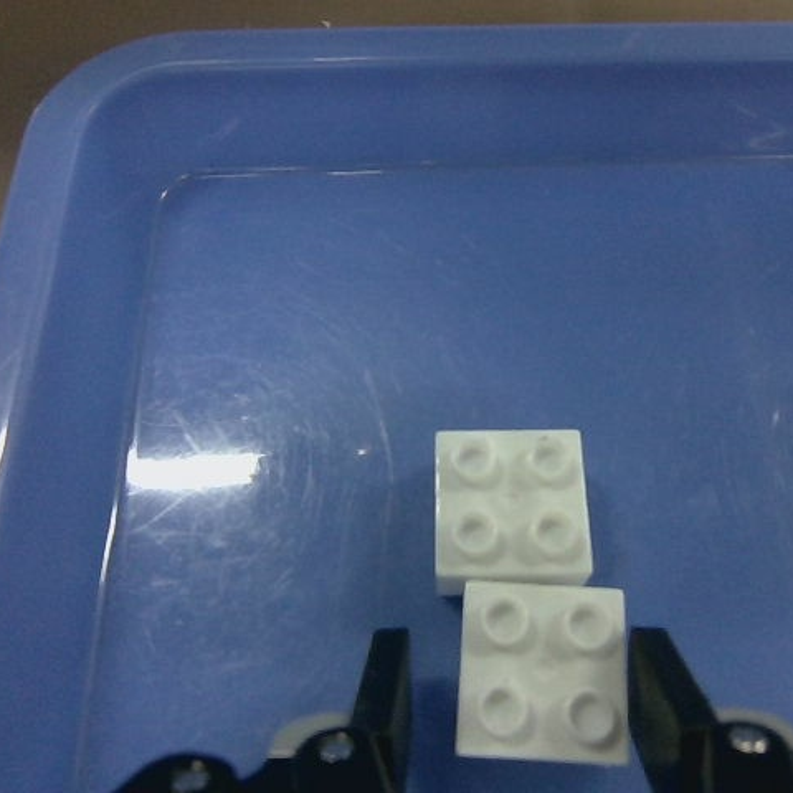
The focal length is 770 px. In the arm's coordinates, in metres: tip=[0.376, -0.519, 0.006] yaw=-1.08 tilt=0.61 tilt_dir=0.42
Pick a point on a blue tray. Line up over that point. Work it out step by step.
Blue tray: at (291, 255)
Going straight down, the gripper lands at: (519, 673)
Gap right in the image ≈ -0.058 m
Gap up in the image ≈ 0.110 m
Image right, in the arm's axes = (cos(yaw), sin(yaw)) = (cos(-1.08), sin(-1.08)) = (0.471, -0.882)
Image up, in the arm's axes = (-sin(yaw), cos(yaw)) = (0.882, 0.471)
Move = gap right * image right + gap up * image up = -0.058 * (0.471, -0.882) + 0.110 * (0.882, 0.471) = (0.070, 0.103) m
New position = tip + move = (0.376, -0.519) + (0.070, 0.103) = (0.446, -0.416) m
Distance to move = sqrt(0.070^2 + 0.103^2) = 0.125 m
Already lined up (within 0.02 m)? 0.125 >= 0.02, so no
